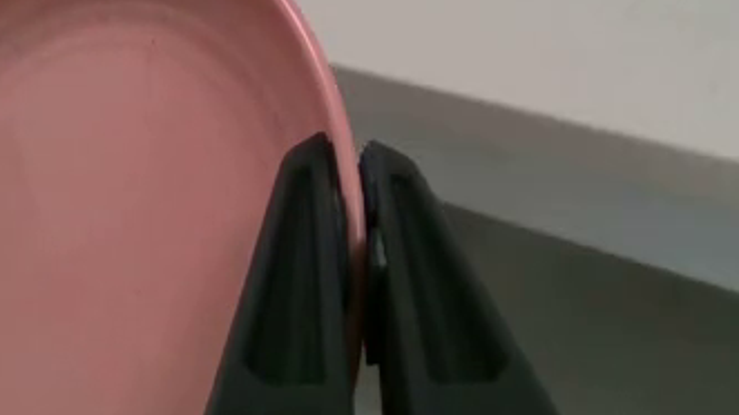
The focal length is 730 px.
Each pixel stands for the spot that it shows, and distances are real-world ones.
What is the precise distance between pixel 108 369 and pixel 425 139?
190 millimetres

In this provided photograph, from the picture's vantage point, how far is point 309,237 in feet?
0.326

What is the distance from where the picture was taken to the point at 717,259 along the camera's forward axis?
282mm

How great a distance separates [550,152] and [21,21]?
0.194 metres

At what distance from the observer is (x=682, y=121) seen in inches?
10.40

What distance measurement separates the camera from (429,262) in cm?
9.8

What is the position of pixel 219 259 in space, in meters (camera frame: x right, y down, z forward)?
(-0.030, 0.011, 0.144)

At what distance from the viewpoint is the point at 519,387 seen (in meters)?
0.079

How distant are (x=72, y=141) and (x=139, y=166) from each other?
21 millimetres

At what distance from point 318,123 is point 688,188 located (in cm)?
18.0

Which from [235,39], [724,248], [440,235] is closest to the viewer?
[440,235]

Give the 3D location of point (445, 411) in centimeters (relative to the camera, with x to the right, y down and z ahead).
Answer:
(0.7, 2.1, 7.6)

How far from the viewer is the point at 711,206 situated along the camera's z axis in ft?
0.878

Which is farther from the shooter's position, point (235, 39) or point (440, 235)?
point (235, 39)

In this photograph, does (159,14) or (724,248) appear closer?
(159,14)

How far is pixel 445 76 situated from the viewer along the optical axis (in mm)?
288

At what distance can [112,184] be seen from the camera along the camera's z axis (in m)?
0.158

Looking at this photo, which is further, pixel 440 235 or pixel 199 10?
pixel 199 10

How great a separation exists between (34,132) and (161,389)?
7.0 centimetres

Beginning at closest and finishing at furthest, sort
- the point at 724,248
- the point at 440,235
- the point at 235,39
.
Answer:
the point at 440,235, the point at 235,39, the point at 724,248

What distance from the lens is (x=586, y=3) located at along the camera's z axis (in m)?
0.343

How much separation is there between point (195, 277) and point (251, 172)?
2.5cm

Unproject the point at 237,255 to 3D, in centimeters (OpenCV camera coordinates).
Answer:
(-2.6, 1.0, 14.2)
